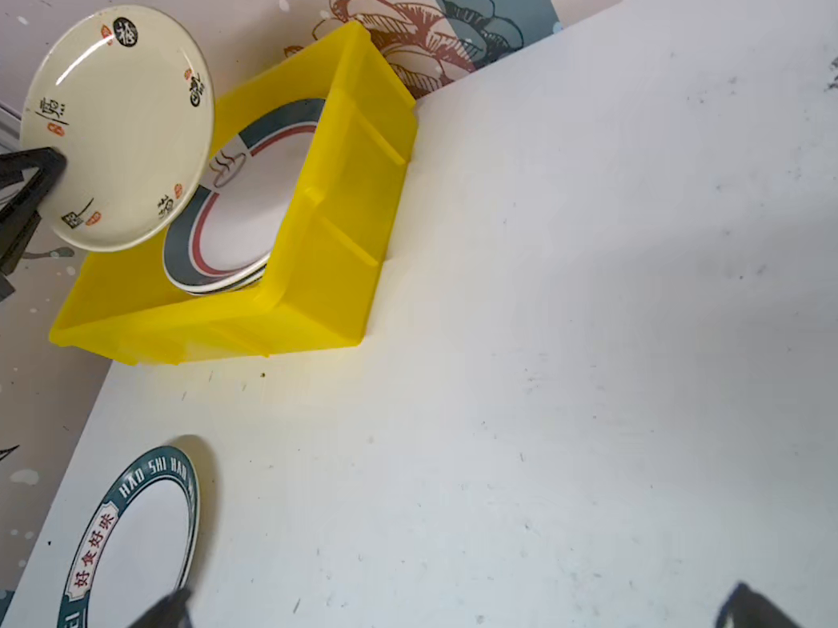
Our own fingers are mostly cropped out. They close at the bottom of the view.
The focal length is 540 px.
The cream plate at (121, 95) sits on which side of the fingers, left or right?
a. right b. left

b.

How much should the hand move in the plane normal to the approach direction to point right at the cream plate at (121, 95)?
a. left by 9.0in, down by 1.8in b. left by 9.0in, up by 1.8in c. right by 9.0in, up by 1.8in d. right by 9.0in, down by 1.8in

b.

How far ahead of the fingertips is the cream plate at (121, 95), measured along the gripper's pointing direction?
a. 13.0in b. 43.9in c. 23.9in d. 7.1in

a.

